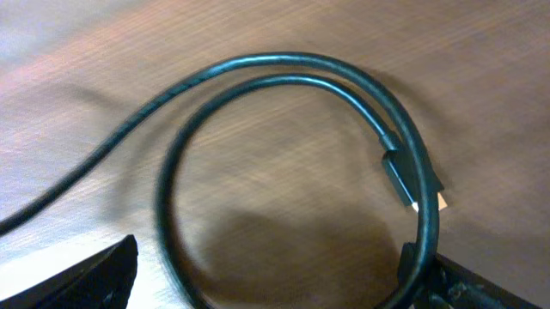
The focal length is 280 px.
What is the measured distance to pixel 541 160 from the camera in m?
0.110

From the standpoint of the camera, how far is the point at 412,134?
9.8cm

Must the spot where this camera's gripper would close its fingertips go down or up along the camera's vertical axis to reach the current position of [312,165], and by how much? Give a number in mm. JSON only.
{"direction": "up", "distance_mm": 30}

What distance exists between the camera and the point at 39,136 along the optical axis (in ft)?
0.533

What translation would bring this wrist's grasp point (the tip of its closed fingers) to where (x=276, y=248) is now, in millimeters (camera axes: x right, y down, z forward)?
(2, 5, 21)

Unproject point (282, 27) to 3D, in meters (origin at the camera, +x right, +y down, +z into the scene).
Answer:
(0.006, -0.073, 0.160)

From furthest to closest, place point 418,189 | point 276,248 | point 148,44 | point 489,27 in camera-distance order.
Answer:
1. point 148,44
2. point 489,27
3. point 276,248
4. point 418,189

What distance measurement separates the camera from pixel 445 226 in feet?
0.354

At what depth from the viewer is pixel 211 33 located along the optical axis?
0.168 m

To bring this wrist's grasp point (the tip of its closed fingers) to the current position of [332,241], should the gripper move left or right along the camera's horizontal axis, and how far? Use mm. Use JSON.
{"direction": "right", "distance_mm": 25}

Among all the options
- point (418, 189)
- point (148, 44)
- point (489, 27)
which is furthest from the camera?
point (148, 44)

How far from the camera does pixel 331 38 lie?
15.1 centimetres

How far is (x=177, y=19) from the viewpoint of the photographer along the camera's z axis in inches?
7.01

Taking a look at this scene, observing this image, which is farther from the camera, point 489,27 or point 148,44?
point 148,44

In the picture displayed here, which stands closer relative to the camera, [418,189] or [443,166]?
[418,189]

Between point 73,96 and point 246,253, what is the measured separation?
0.145 m

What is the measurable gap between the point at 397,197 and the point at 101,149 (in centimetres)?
14.5

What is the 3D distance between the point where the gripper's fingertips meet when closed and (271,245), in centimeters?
2.2

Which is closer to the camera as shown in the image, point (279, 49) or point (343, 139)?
point (343, 139)

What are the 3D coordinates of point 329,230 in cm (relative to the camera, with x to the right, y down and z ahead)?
(2.4, 3.2, 11.5)

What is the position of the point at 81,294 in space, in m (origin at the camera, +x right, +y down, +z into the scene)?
(-0.047, 0.035, 0.068)

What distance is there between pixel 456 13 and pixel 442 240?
116 mm

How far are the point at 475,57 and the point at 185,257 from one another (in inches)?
6.44

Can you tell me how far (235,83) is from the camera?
0.151 meters

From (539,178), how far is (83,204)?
0.204 m

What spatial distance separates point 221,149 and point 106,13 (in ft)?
0.415

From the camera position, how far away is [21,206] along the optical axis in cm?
14.6
